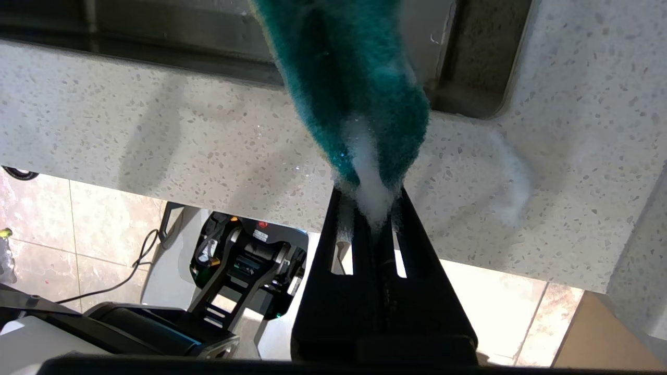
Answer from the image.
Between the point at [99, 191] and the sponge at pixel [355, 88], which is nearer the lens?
the sponge at pixel [355, 88]
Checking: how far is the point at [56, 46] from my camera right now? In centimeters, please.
25.6 cm
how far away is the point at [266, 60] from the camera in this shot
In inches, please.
17.3 in
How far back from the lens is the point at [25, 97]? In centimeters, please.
26.3 cm
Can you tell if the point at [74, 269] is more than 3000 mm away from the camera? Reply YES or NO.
NO
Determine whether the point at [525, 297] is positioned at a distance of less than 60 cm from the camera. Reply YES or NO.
NO
